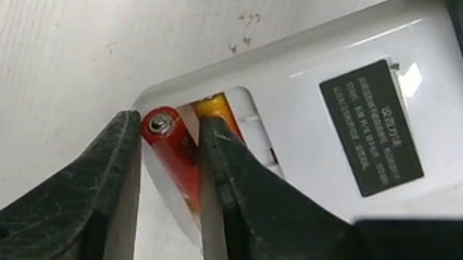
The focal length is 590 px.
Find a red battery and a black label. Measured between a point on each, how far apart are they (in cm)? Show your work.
Red battery: at (163, 129), depth: about 14.7 cm
Black label: at (363, 102), depth: about 14.5 cm
Gap across the image: about 5.0 cm
Depth gap = 14.7 - 14.5 = 0.2 cm
Straight-line distance = sqrt(gap across the image^2 + depth gap^2) = sqrt(5.0^2 + 0.2^2) = 5.0 cm
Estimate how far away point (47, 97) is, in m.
0.275
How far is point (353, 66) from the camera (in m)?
0.142
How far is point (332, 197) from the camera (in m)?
0.156
